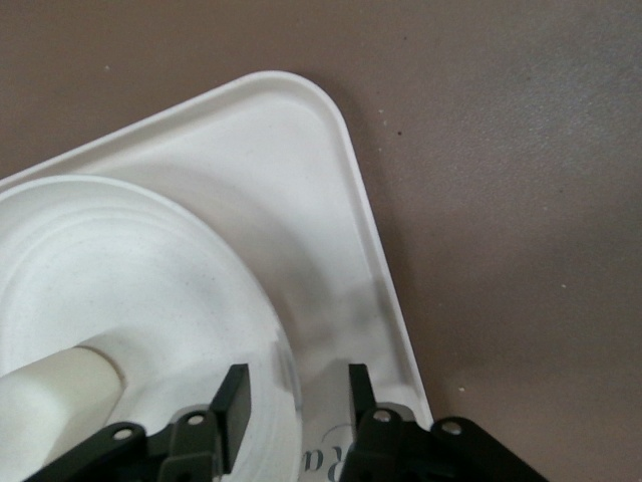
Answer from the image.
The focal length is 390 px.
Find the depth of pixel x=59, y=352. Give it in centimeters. 18.4 cm
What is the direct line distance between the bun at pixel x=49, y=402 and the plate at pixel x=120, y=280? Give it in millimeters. 57 mm
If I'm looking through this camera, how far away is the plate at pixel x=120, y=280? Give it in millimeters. 185 mm
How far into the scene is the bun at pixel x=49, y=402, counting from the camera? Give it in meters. 0.162 m
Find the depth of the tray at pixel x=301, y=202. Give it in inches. 6.5 in
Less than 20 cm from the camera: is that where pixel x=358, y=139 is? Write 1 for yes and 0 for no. 1
